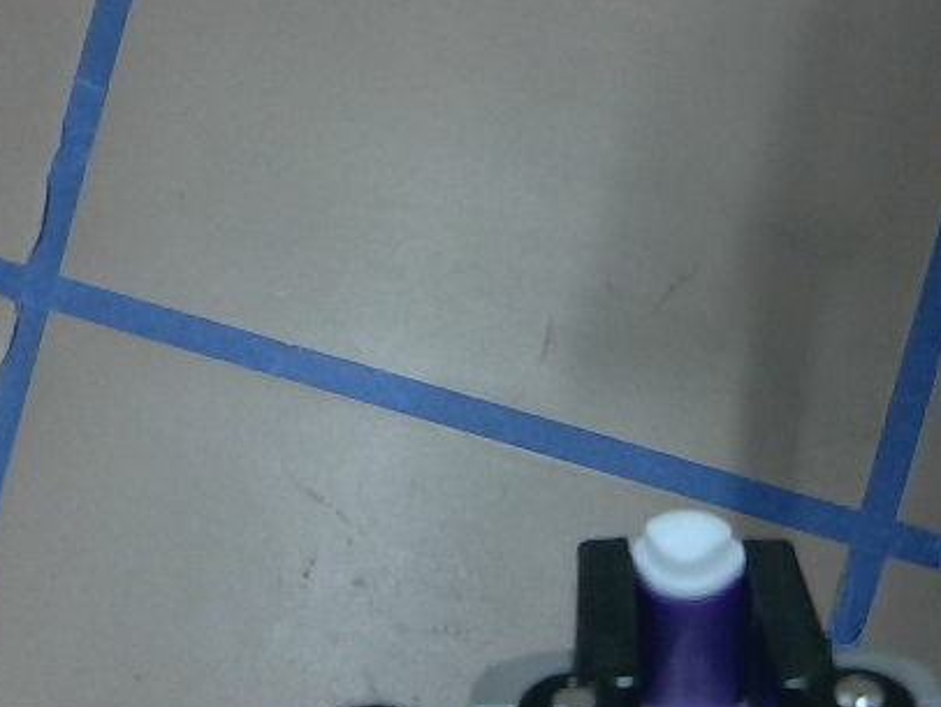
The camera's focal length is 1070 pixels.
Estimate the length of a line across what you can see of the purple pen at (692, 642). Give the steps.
True span ≈ 1.2 cm
Edge pixels: (643, 645), (743, 640)
Apparent span = sqrt((743 - 643)^2 + (645 - 640)^2) = 100 px
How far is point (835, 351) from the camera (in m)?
0.293
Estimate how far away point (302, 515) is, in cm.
30.0
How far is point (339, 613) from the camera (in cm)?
30.1
